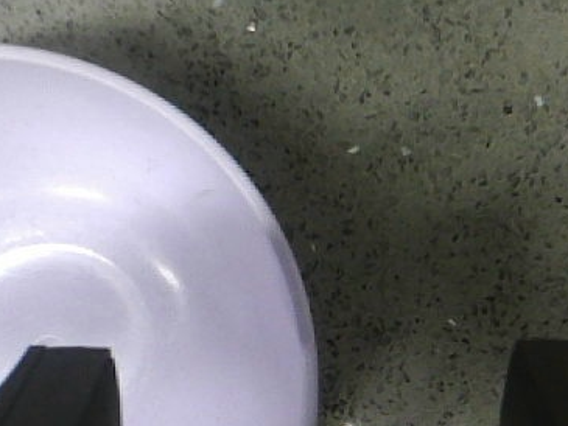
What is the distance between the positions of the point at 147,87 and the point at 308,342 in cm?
9.3

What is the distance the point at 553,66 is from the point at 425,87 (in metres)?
0.04

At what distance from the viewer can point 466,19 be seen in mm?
212

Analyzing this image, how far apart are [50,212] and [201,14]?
2.64 inches

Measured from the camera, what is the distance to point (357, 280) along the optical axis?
8.22 inches

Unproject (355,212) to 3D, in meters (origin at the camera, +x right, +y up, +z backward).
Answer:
(0.020, 0.000, -0.210)

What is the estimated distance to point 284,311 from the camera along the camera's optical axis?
0.16 meters

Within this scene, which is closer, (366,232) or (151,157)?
(151,157)

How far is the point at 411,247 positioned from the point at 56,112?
0.321 feet

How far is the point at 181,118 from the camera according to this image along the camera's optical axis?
155mm

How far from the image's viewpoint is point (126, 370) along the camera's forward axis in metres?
0.20

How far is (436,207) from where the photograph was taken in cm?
21.0

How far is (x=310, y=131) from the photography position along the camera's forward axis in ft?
0.69

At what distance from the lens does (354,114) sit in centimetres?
21.1

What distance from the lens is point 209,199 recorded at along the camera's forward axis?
169 millimetres

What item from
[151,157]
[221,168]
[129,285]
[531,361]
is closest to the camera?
[531,361]

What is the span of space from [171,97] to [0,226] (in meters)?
0.06

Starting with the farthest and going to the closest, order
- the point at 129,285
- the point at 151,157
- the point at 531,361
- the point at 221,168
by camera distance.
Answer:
the point at 129,285 > the point at 151,157 > the point at 221,168 > the point at 531,361

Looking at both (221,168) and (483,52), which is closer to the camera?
(221,168)

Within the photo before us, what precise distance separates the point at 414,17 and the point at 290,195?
0.06m

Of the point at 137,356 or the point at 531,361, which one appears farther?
the point at 137,356

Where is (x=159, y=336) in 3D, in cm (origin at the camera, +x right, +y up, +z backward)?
(-3.1, -3.1, -19.7)

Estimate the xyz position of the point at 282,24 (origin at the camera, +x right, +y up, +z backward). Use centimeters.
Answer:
(0.0, 5.2, -21.2)
